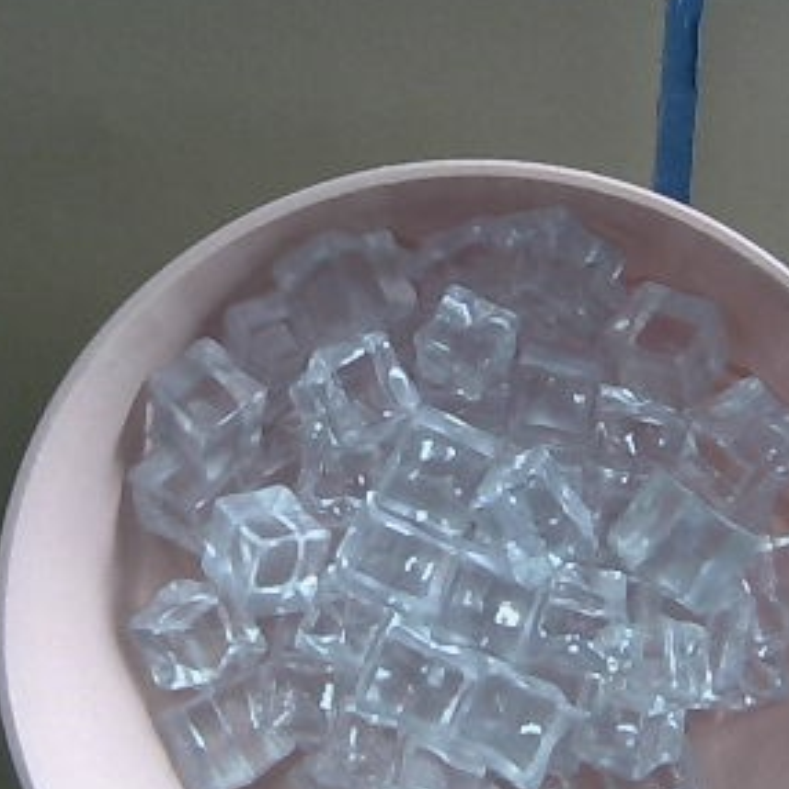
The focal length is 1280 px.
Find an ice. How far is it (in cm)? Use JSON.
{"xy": [188, 638], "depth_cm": 31.2}
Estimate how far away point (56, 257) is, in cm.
35.6
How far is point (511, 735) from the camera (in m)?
0.304
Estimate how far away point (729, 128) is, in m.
0.347
